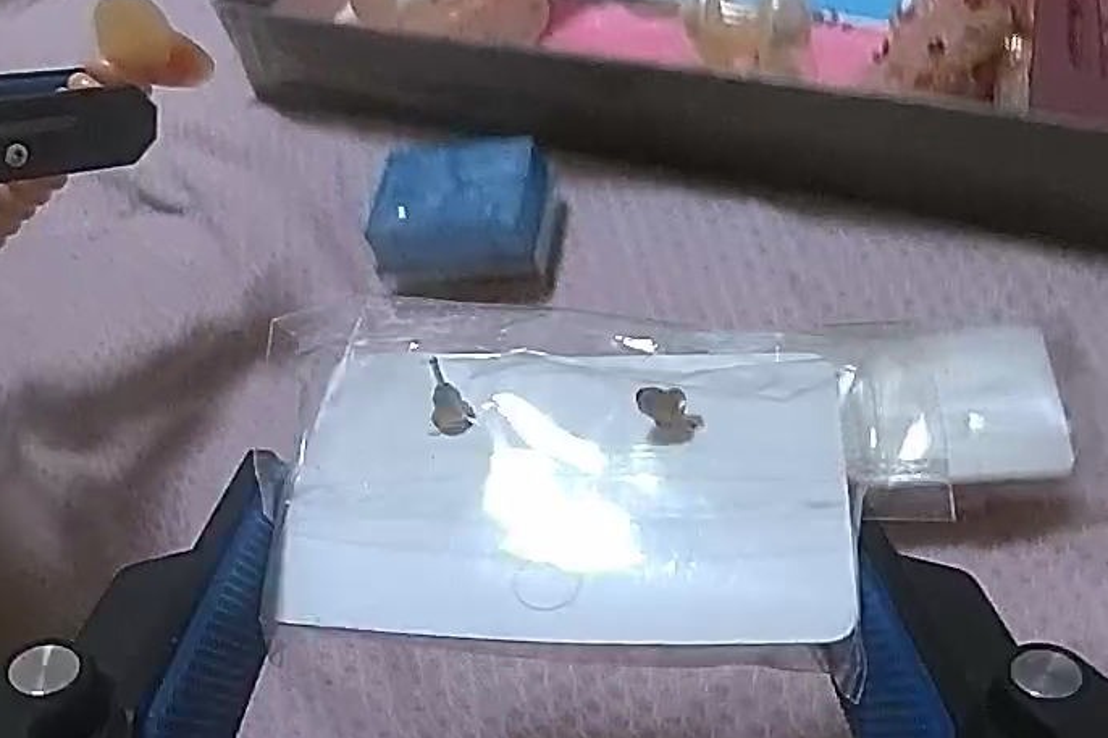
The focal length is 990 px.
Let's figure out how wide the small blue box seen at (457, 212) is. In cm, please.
About 4.7 cm

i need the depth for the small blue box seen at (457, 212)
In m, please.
About 0.239 m

